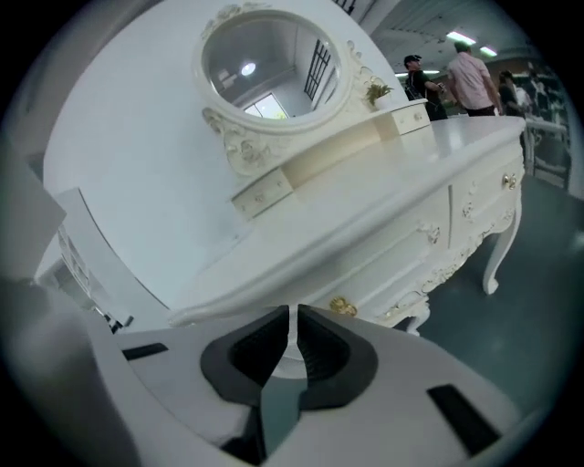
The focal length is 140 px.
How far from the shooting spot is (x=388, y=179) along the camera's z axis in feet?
0.44

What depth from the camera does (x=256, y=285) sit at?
0.12 m

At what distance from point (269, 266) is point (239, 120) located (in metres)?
0.49

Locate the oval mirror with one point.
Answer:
(265,63)

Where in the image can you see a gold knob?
[343, 306]

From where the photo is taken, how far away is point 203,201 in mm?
505

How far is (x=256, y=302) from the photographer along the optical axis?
122mm

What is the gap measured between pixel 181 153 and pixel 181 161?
3.4 centimetres

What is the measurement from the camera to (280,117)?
1.213 feet

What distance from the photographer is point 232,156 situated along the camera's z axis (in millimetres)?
415

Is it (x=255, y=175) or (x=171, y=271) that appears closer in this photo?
(x=255, y=175)

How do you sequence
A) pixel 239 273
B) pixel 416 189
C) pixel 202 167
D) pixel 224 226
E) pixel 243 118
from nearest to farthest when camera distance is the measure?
1. pixel 416 189
2. pixel 239 273
3. pixel 243 118
4. pixel 202 167
5. pixel 224 226

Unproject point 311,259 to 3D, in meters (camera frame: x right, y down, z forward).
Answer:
(0.015, 0.019, 0.112)

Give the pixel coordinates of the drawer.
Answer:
(370, 285)

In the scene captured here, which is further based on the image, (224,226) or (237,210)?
(224,226)

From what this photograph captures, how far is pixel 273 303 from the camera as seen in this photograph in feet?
0.43

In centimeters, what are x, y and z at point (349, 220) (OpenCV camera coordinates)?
(4.9, -1.5, 11.7)

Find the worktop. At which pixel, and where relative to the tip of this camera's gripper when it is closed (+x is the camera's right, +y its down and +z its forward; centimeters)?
(382,183), offset (10.7, -11.3, 2.6)

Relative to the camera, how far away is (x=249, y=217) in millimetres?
398

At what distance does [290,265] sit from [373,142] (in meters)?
0.54

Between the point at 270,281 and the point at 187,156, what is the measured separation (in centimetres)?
61.7
